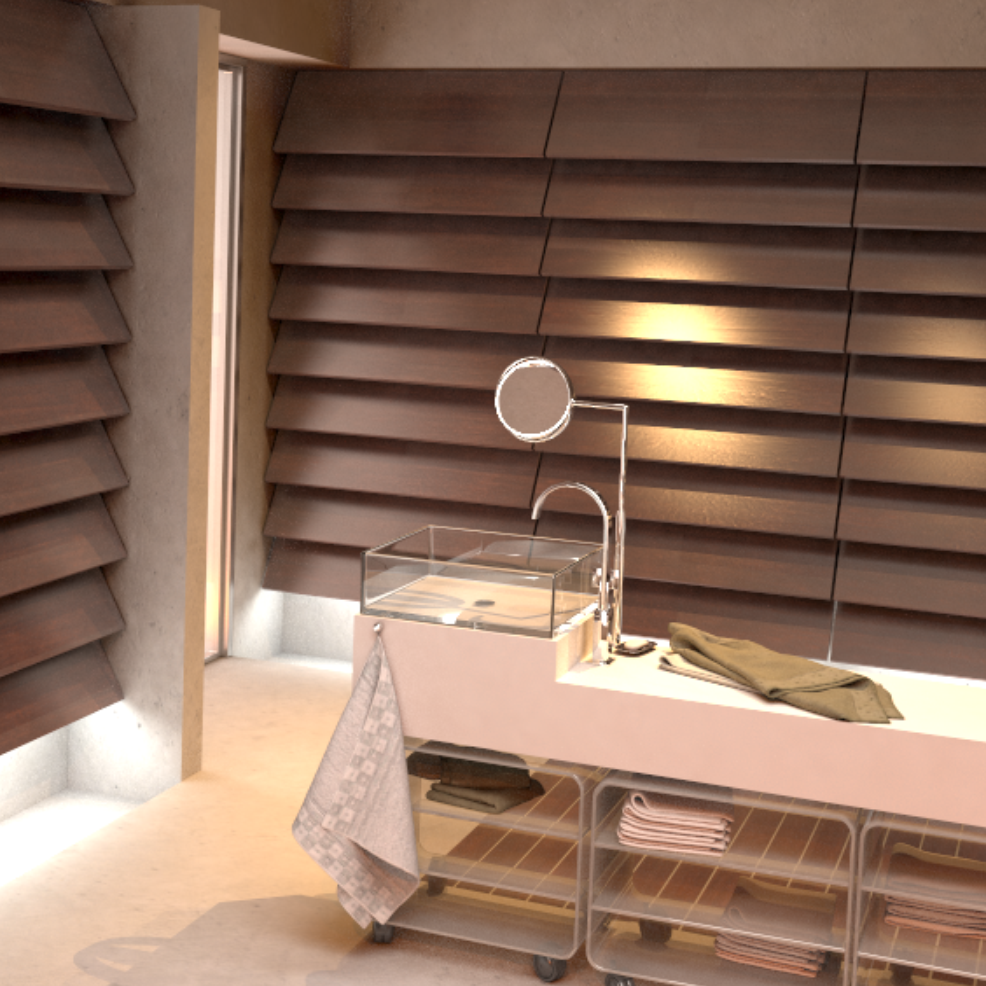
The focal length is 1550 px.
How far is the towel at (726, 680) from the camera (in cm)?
301.5
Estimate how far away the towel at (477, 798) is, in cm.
315.5
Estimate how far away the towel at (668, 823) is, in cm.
298.8
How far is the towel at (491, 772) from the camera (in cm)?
320.3
